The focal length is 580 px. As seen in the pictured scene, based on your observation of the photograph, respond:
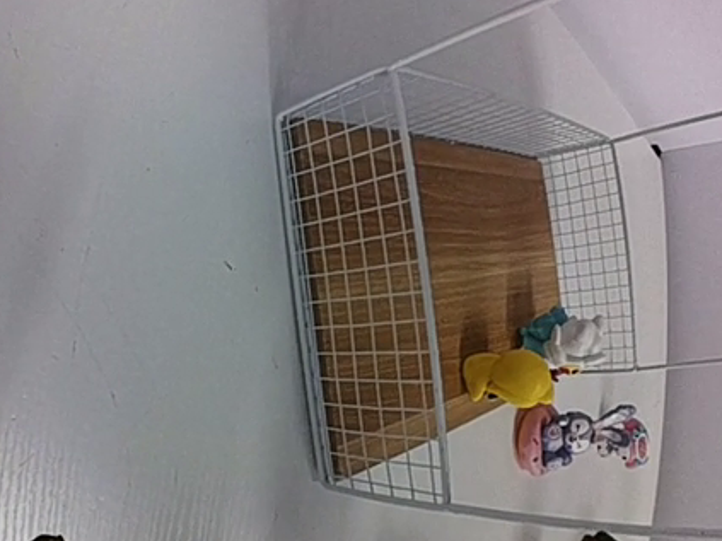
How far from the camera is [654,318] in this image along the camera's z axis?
788 mm

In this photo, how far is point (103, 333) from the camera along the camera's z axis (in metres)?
0.22

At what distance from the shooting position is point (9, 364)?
0.19m

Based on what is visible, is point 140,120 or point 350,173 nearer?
point 140,120

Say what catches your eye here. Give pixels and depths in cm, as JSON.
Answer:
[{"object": "shelf", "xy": [372, 306], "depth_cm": 32.1}, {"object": "yellow toy", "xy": [512, 378], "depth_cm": 35.2}]

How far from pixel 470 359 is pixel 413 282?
0.233ft

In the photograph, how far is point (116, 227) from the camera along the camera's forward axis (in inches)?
9.05

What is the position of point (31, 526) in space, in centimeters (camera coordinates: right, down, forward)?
(-12.7, 10.0, 18.6)

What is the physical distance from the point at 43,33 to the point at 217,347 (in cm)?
16.2

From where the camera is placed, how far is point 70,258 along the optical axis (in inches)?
8.39

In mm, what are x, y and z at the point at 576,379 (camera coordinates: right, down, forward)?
(215, 108, 548)

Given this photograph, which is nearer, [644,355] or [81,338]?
[81,338]

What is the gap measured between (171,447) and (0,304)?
3.79 inches

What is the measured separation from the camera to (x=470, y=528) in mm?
396

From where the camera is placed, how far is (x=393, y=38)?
0.39 metres

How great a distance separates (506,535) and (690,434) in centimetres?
54.2

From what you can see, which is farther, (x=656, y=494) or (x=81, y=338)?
(x=656, y=494)

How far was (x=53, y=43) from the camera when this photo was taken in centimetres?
21.2
